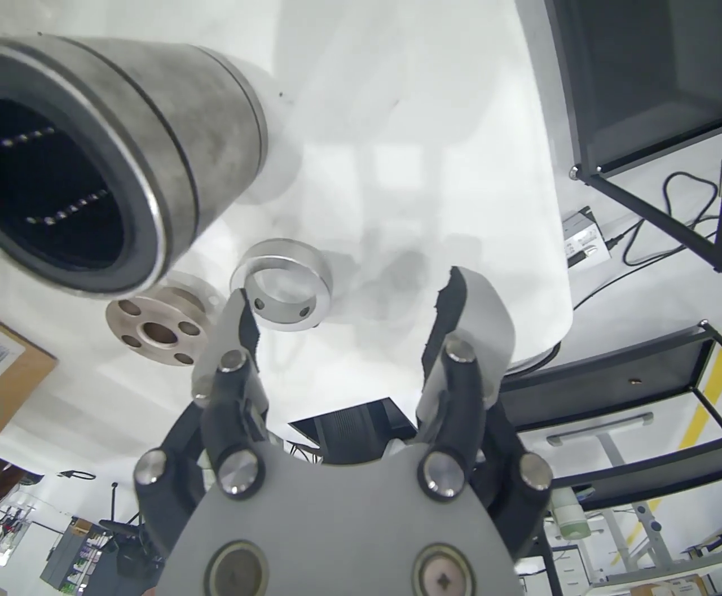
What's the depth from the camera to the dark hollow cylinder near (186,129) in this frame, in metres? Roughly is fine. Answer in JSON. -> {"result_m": 0.05}
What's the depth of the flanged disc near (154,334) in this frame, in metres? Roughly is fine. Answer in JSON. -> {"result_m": 0.15}
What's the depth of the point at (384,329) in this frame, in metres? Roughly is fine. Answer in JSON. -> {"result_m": 0.16}
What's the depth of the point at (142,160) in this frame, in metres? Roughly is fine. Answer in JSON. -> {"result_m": 0.04}
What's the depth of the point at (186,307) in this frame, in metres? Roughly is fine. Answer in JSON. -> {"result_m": 0.14}
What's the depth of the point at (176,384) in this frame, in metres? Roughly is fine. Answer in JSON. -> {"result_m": 0.22}
